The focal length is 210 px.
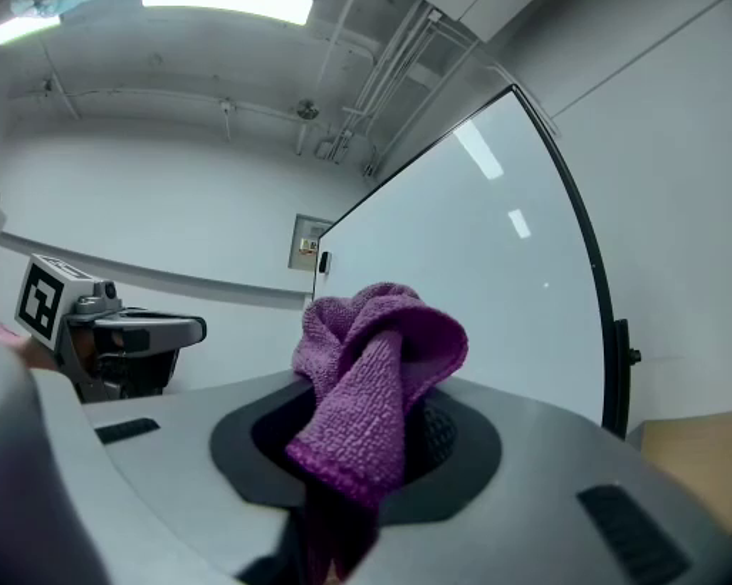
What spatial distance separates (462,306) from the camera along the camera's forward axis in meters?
0.46

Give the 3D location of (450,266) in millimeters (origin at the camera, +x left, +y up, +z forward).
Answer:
(-205, 59, 498)

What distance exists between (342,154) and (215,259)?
173.3cm

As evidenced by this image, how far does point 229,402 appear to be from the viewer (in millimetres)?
64

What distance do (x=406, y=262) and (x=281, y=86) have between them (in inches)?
87.48

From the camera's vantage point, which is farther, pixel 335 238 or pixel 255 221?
pixel 255 221

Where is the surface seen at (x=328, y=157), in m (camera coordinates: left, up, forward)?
(0.435, 1.543, 2.142)

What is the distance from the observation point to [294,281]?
1881 mm

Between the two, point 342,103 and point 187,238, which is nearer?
point 187,238

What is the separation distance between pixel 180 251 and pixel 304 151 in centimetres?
166.0

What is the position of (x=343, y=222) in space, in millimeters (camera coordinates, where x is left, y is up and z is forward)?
(112, 350, 1036)

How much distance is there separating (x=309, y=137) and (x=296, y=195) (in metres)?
0.70

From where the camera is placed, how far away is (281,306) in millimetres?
1878

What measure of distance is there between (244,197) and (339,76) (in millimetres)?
1476

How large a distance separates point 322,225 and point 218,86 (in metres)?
1.82

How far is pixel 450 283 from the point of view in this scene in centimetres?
49.3

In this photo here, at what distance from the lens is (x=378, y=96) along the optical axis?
1449 mm

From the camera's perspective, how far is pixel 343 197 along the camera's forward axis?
2.21 metres

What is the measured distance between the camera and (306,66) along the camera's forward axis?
49.11 inches

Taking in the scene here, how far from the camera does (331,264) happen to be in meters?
1.10

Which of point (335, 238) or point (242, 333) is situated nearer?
point (335, 238)
